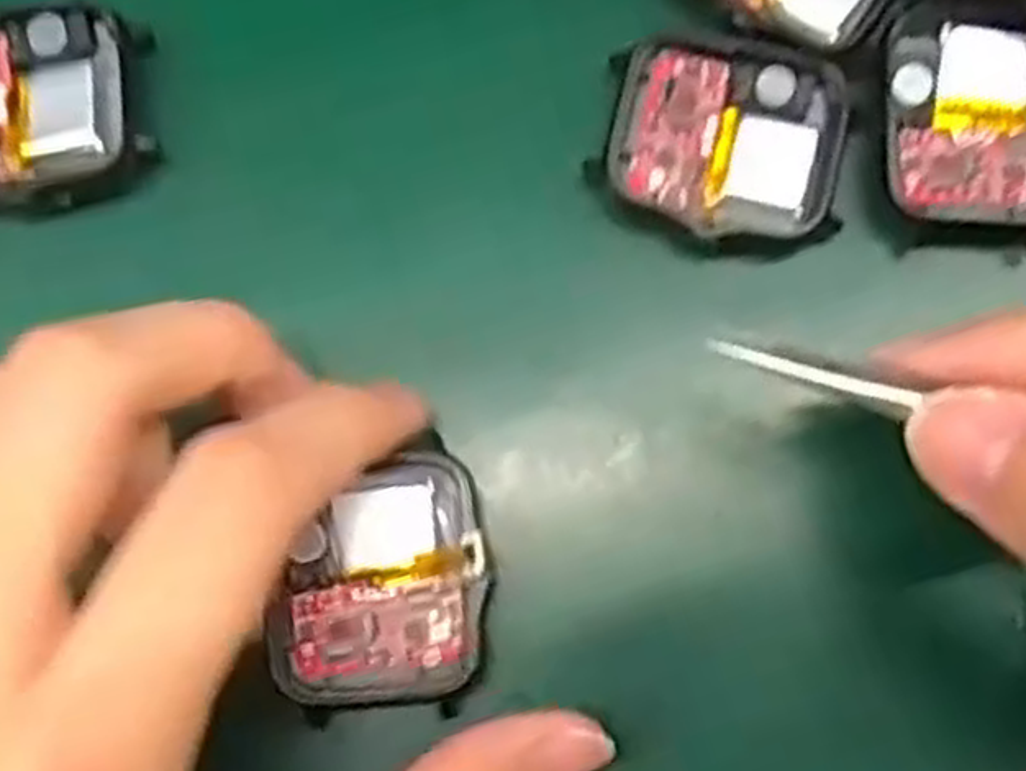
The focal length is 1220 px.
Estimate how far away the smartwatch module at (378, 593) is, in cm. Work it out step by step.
Edge pixels: (429, 430), (427, 703)
Real size ≈ 4.8 cm
Size in pixels = √((429 − 427)² + (703 − 430)²) = 273 px
Distance = focal length × real size ÷ size in pixels = 1220 × 4.8 ÷ 273 = 21.5 cm
